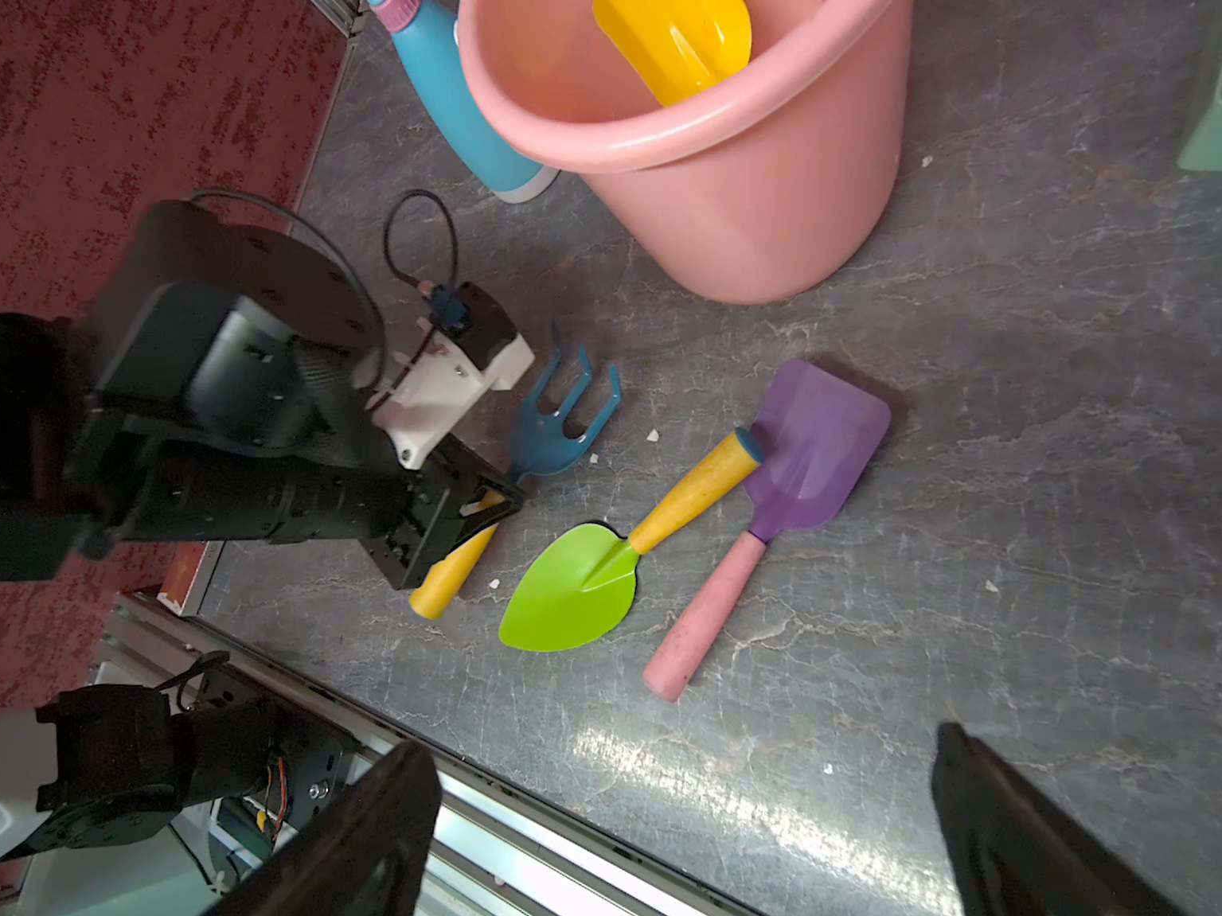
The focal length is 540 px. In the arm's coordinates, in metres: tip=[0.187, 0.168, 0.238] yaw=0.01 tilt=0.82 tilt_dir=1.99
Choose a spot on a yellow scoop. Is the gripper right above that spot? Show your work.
Yellow scoop: pixel (685, 41)
Going straight down, the gripper lands at: (843, 675)
Offset right in the image ≈ -0.055 m
Offset up in the image ≈ 0.337 m
Image right, in the arm's axes = (cos(yaw), sin(yaw)) = (cos(0.01), sin(0.01)) = (1.000, 0.010)
Image up, in the arm's axes = (-sin(yaw), cos(yaw)) = (-0.010, 1.000)
Move = offset right × image right + offset up × image up = -0.055 × (1.000, 0.010) + 0.337 × (-0.010, 1.000) = (-0.058, 0.336) m
Goal = tip + move = (0.187, 0.168) + (-0.058, 0.336) = (0.129, 0.504) m
Length of the move = √((-0.058)² + 0.336²) = 0.341 m
Lined up (within 0.02 m)? 0.341 ≥ 0.02, so no
